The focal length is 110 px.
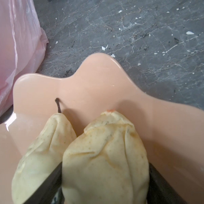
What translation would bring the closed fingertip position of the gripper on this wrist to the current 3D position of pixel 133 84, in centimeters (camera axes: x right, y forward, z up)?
(2.5, 0.6, 6.5)

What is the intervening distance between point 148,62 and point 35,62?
19.6cm

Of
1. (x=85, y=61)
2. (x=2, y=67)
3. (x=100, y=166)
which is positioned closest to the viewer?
(x=100, y=166)

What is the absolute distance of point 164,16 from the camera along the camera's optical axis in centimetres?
17.5

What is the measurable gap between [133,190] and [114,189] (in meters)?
0.012

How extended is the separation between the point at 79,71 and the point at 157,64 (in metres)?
0.109

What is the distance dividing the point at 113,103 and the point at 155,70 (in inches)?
3.36

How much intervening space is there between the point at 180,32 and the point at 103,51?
117mm

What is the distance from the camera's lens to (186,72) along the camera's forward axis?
0.141m

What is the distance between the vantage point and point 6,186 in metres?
0.135

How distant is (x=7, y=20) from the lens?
16.6cm

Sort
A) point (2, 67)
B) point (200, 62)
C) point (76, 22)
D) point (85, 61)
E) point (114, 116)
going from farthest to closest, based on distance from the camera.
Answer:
point (76, 22) > point (2, 67) > point (200, 62) > point (85, 61) > point (114, 116)

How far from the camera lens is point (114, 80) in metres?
0.107

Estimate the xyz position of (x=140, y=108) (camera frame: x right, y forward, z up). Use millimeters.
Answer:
(35, 102, -6)

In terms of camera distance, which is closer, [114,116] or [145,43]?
[114,116]

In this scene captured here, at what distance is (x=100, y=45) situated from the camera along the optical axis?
0.202m

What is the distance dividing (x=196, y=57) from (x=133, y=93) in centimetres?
11.1

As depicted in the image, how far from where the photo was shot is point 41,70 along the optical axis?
0.773 feet

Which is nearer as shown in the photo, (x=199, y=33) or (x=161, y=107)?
(x=161, y=107)

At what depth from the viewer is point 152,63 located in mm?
160

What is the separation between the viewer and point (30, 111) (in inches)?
5.76

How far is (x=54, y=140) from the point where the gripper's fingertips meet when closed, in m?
0.048

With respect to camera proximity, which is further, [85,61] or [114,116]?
[85,61]

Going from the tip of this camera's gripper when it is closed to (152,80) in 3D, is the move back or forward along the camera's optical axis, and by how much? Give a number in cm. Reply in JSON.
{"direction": "forward", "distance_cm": 5.9}

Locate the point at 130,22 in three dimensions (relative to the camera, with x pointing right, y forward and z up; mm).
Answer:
(49, 193, 127)

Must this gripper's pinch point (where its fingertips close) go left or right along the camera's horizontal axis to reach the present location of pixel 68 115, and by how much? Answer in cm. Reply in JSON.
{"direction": "left", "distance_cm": 4.4}

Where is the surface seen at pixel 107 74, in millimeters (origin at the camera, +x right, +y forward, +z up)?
(5, 109, 24)
